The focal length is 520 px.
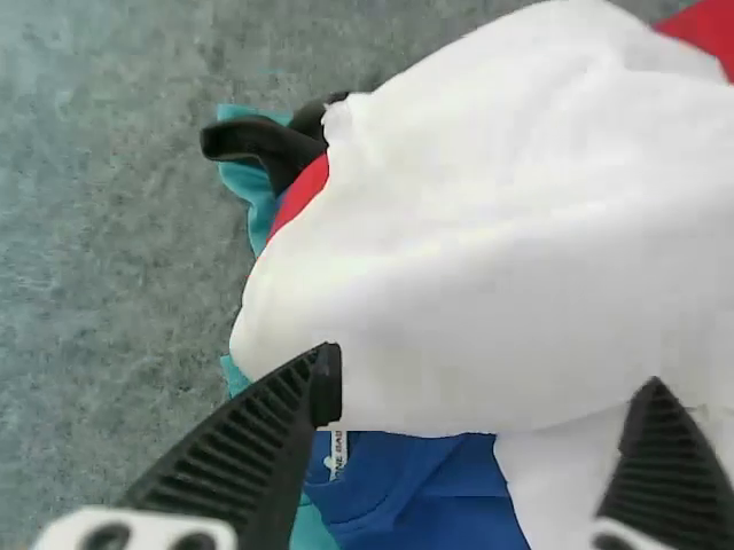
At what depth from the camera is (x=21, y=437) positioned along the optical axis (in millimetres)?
250

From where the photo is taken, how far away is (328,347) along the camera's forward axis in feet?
0.44

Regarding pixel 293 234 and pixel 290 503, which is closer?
pixel 290 503

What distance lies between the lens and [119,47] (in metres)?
0.31

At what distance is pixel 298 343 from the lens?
0.462ft

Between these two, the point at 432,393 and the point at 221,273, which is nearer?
the point at 432,393

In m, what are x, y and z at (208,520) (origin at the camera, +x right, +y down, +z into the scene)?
(-0.022, 0.036, 0.075)

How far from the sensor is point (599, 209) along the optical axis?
118mm

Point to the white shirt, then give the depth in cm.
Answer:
(516, 229), 11.8 cm

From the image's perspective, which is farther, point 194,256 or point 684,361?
point 194,256

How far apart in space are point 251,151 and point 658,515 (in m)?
0.21

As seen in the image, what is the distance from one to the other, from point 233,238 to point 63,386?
0.359 feet

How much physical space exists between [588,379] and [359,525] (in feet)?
0.31

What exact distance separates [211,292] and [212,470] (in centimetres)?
18.3

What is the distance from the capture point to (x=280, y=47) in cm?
29.3

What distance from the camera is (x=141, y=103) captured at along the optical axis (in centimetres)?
30.2

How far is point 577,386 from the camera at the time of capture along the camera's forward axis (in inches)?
4.87

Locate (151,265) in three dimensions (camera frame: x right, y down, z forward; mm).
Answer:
(-110, -3, 274)
